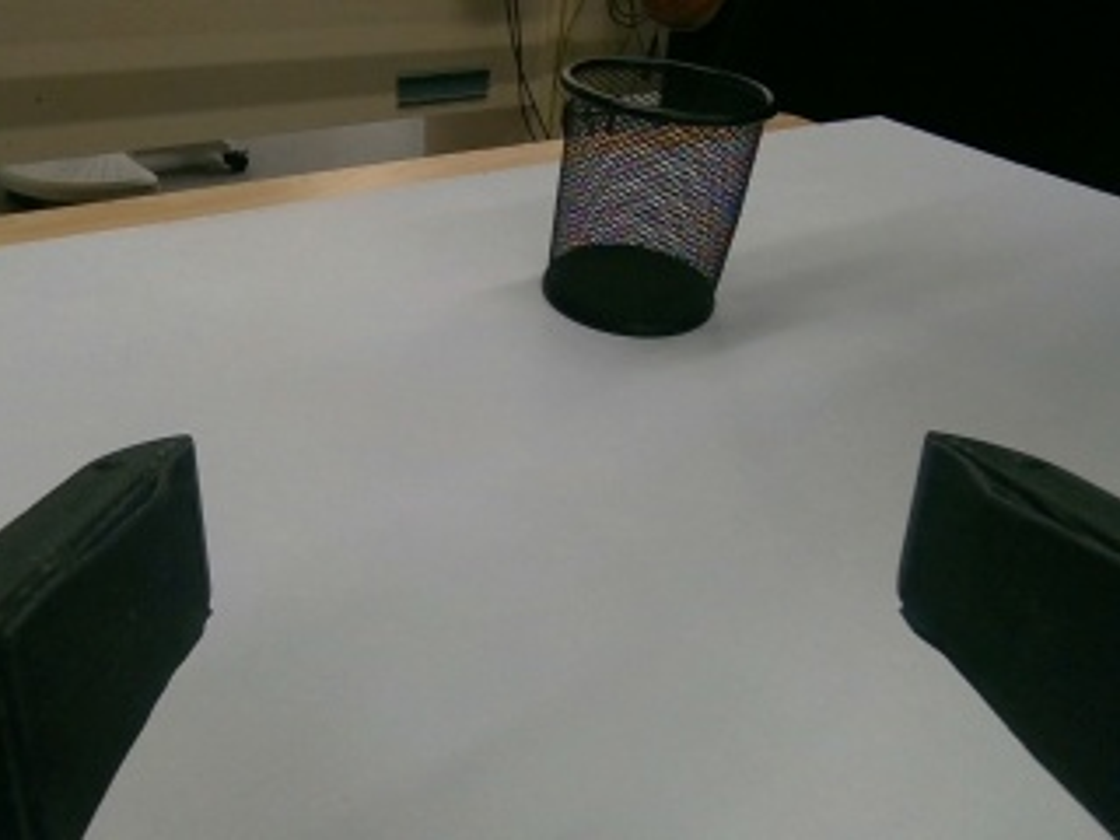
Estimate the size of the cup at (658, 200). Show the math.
Real size ~ 12.1 cm
Edges: (645, 333), (672, 65)
Apparent size = sqrt((672 - 645)**2 + (333 - 65)**2) = 269 px
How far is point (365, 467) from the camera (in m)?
0.260
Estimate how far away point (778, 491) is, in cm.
26.0
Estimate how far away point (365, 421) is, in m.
0.280
